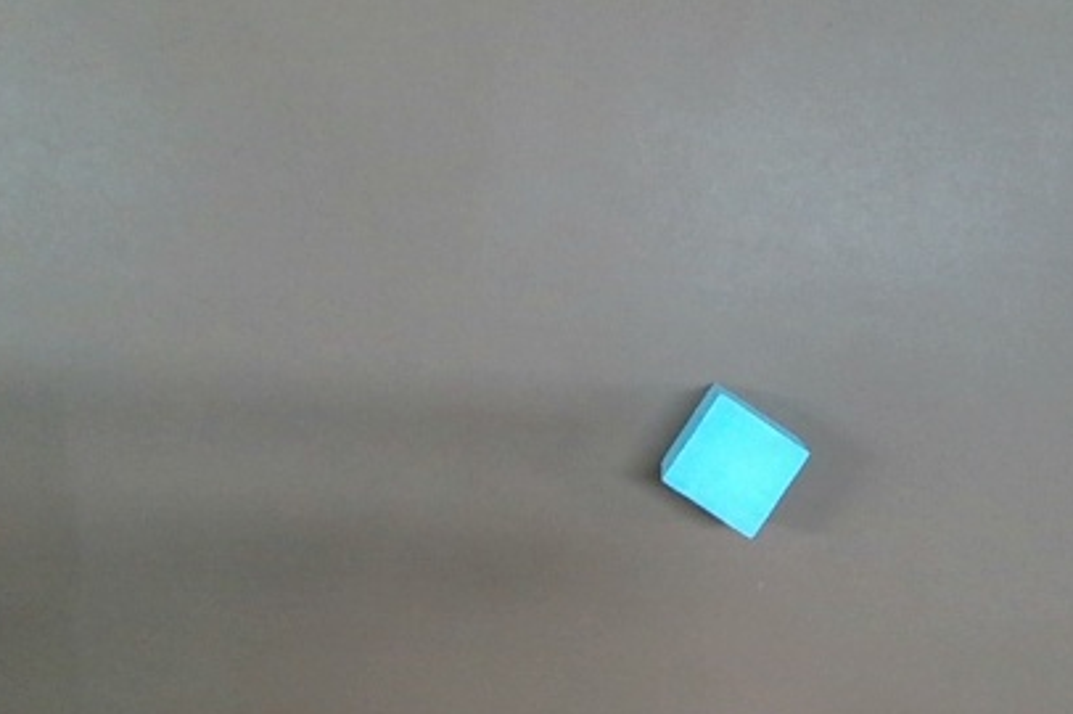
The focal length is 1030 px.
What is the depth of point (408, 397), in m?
0.617
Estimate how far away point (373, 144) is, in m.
0.600
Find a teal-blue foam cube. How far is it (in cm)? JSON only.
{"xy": [733, 461], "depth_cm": 56.2}
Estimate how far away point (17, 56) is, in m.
0.595
